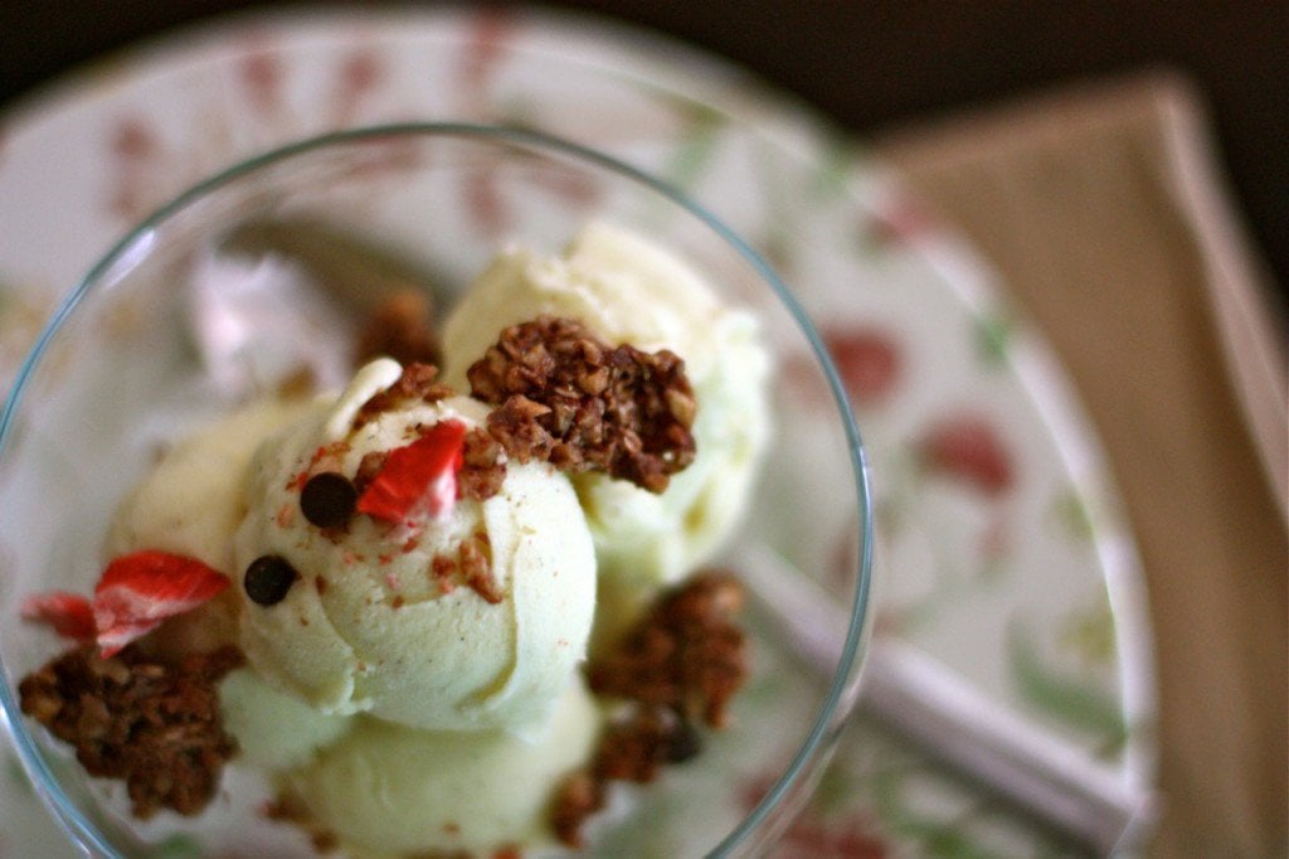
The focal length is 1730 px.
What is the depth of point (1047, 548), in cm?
27.7
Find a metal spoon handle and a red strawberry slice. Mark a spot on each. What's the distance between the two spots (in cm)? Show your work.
Metal spoon handle: pixel (957, 718), depth: about 26.4 cm
Red strawberry slice: pixel (149, 595), depth: about 20.9 cm
Difference in the image plane: about 11.1 cm
Depth difference = 26.4 - 20.9 = 5.5 cm
Straight-line distance = sqrt(difference in the image plane^2 + depth difference^2) = sqrt(11.1^2 + 5.5^2) = 12.4 cm
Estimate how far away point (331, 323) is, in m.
0.268
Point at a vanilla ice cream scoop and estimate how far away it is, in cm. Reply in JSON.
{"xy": [642, 321], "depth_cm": 22.2}
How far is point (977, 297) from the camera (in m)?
0.291
